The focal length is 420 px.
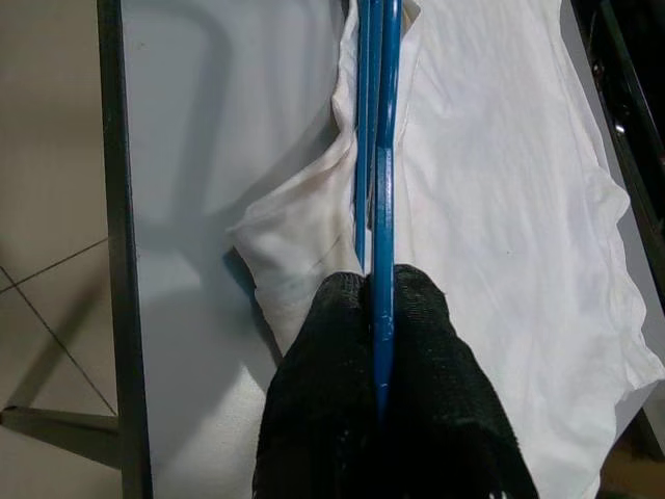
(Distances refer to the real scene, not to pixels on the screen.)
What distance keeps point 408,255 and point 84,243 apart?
0.758 meters

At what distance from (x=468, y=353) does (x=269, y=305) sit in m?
0.083

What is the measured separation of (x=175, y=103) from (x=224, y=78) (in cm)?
2.4

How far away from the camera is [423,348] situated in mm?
65

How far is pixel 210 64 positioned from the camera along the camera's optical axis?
0.150 metres

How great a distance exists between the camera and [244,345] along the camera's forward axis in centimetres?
13.3

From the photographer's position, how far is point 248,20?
0.548 ft

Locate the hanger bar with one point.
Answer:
[379, 208]

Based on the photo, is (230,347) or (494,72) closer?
(230,347)

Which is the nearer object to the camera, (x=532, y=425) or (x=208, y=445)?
(x=208, y=445)

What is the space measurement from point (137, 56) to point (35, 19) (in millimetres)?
916

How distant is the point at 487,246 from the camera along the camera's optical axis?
253 millimetres

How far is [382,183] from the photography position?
0.080m

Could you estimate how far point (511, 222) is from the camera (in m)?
0.289

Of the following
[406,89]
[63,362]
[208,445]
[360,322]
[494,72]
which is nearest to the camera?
[360,322]

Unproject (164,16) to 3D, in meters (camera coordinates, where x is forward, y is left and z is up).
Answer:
(0.144, 0.057, 0.079)

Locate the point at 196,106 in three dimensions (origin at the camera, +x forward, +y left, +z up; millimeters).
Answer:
(142, 46, 47)

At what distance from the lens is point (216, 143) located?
143 millimetres
